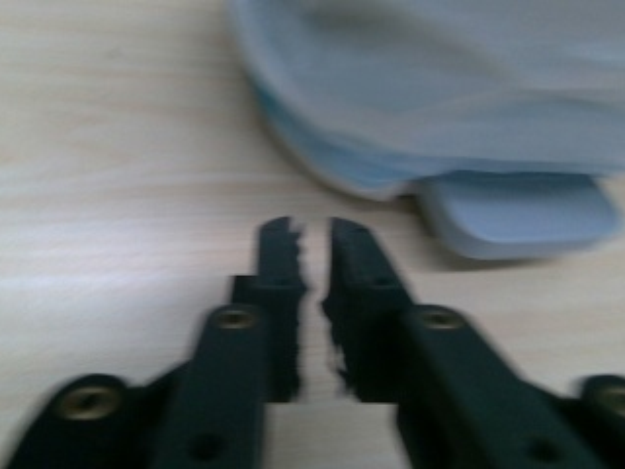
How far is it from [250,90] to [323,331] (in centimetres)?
12.9

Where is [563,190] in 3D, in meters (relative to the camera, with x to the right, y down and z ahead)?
(0.097, -0.017, 0.173)

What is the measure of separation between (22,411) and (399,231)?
0.469ft

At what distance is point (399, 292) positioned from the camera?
8.0cm

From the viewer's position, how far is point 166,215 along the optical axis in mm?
156

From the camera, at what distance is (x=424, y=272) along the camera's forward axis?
16.9 centimetres

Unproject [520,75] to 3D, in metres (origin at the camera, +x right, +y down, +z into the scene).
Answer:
(0.053, -0.041, 0.114)

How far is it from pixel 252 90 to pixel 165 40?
0.186 ft

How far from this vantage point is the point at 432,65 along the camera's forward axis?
11.3cm

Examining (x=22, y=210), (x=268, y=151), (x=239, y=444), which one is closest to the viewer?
(x=239, y=444)

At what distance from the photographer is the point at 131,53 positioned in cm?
20.2

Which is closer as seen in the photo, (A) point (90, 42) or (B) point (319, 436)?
(B) point (319, 436)

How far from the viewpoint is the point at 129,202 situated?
0.508 feet

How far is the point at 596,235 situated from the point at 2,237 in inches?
8.20

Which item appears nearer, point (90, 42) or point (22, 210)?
point (22, 210)

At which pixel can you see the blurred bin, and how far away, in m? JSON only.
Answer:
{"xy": [465, 88], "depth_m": 0.115}

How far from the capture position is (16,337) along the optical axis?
0.118m

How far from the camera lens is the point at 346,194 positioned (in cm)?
18.3
